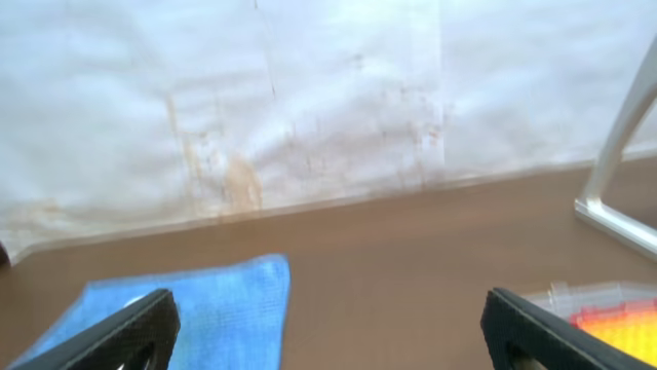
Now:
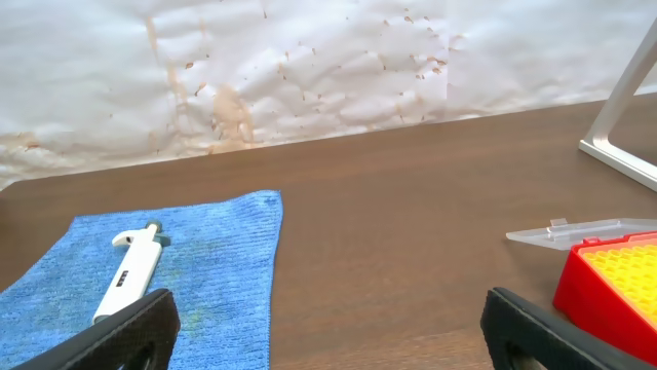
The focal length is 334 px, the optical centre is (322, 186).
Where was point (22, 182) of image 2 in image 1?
[38, 245]
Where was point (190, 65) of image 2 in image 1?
[204, 135]
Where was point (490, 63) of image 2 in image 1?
[482, 128]
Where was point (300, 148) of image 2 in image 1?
[305, 210]
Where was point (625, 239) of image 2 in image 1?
[622, 308]
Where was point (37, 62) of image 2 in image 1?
[66, 135]
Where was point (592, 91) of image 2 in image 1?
[583, 151]
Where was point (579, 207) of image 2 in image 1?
[579, 269]
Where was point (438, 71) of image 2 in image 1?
[435, 137]
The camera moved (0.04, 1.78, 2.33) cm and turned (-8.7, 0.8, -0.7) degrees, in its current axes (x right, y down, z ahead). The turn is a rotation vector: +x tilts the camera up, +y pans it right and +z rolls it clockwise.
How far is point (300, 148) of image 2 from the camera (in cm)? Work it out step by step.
Same point in image 1: (305, 210)
Lens distortion: small
Corrected for the turn = (305, 210) rotated by (8.7, -0.8, 0.7) degrees = (300, 159)
Shift in y = 159 - 148 = 11 px
Pixels from centre = 159 - 186 = -27 px
Depth = (focal length * move down - pixels from centre * move ahead) / shift = (334 * 1.78 - (-27) * 2.33) / 11 = (594.52 - (-62.91)) / 11 = 657.43 / 11 = 59.8 cm
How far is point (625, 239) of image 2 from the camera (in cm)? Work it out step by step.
Same point in image 1: (622, 308)
Lens distortion: small
Corrected for the turn = (622, 308) rotated by (8.7, -0.8, 0.7) degrees = (600, 255)
Shift in x = 600 - 625 = -25 px
Pixels from centre = 600 - 322 = 278 px
Depth = (focal length * move right - pixels from centre * move ahead) / shift = (334 * 0.04 - 278 * 2.33) / (-25) = (13.36 - 647.74) / (-25) = -634.38 / (-25) = 25.4 cm
